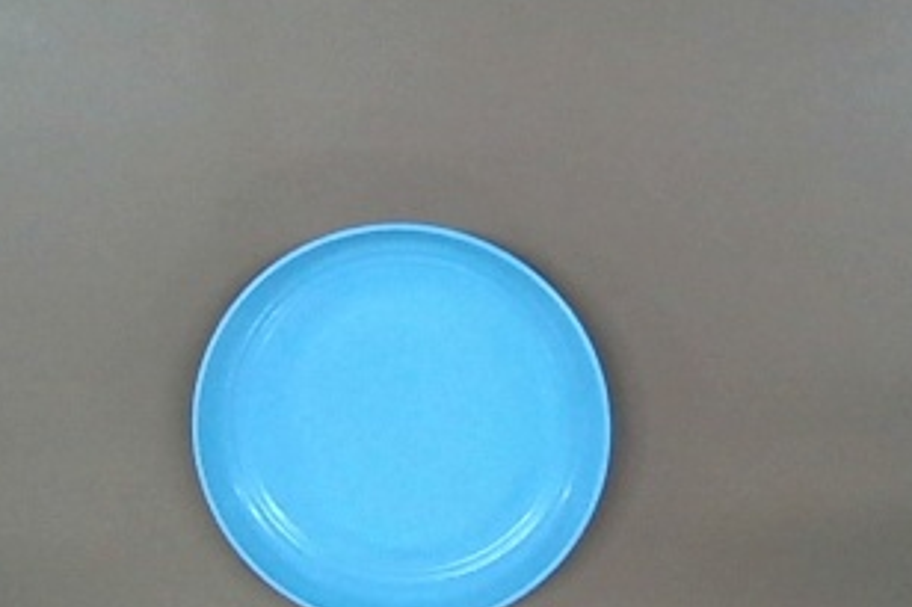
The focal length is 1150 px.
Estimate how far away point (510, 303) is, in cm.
55.2
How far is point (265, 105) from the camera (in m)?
0.548
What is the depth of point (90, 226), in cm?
55.9
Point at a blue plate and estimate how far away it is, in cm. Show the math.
Location: (401, 398)
Edge pixels: (193, 426), (608, 426)
Size in the image = 608 − 193 = 415 px
Actual size ≈ 20.0 cm
Depth = focal length × actual size / size in the image = 1150 × 20.0 / 415 = 55.4 cm
